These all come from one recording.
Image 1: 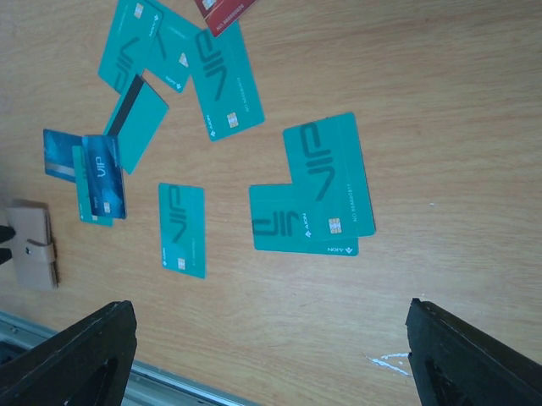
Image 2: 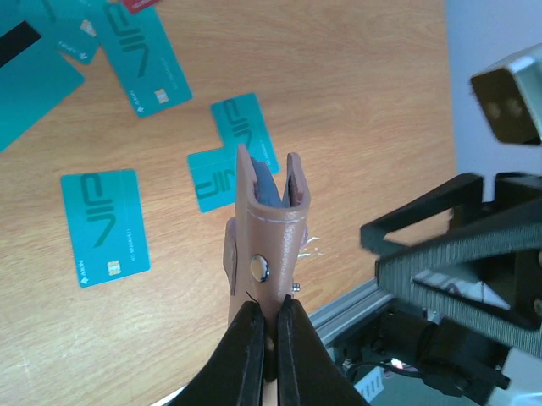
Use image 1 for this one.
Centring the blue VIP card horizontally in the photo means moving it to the right.
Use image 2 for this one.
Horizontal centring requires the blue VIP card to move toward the right.
